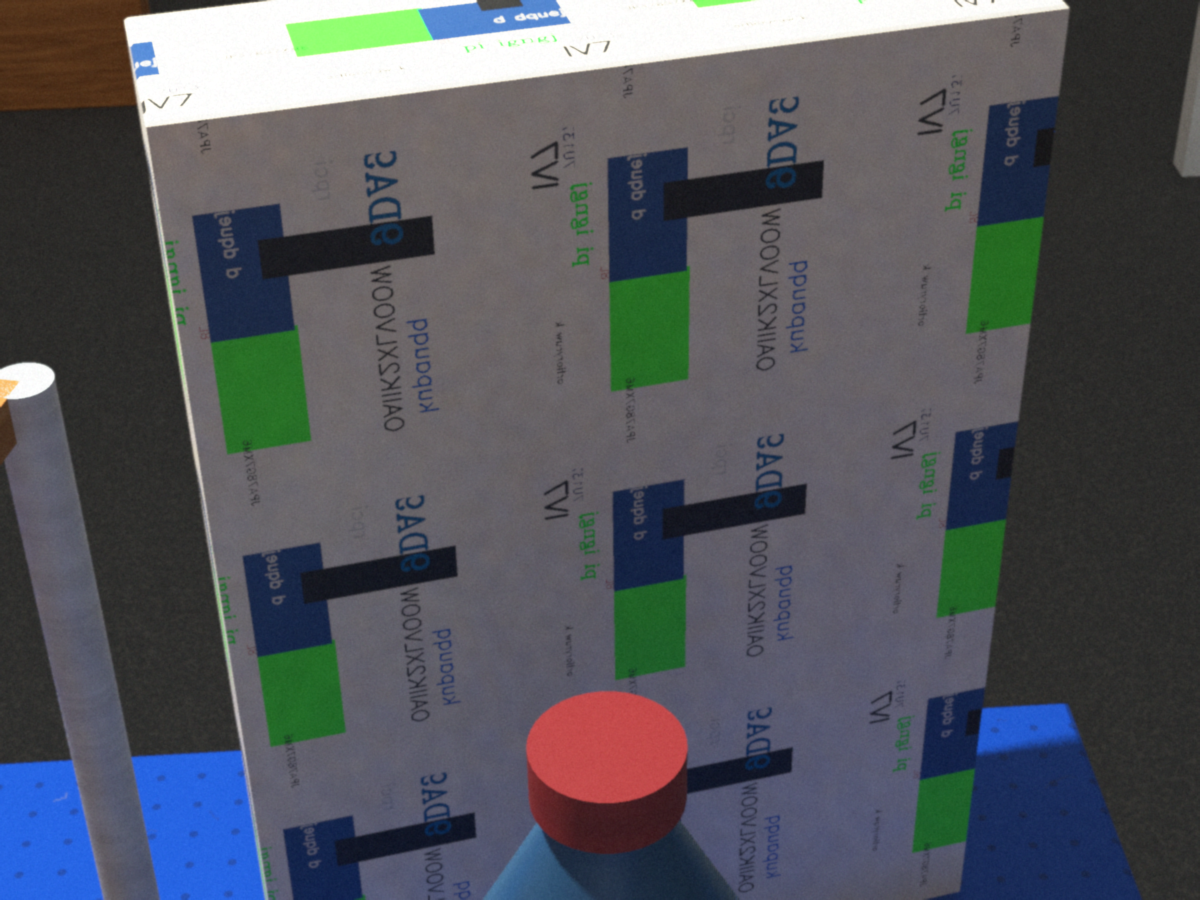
Operator: How far is the surface at 691,584 from the box near 604,408 (inches)? Answer in JSON.
Robot: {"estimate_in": 2.5}
Operator: Compare the surface at 691,305 with the surface at 1157,76: which one is closer to the camera? Answer in JSON.
Robot: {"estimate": "surface at 691,305"}
Operator: Please compute the straight-line distance between the surface at 259,726 and the surface at 225,106. I need it in inches. Answer in JSON.
Robot: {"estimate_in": 6.5}
Operator: how far the surface at 507,605 from the surface at 691,305
I need it in inches. Answer in JSON.
Robot: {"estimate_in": 3.6}
Operator: How far away does the box near 604,408 sit from the point where this was shot (inches)? Answer in JSON.
Robot: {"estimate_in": 18.8}
Operator: Along the viewing direction, how far away is the surface at 225,106 (inches)? Answer in JSON.
Robot: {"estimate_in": 16.3}
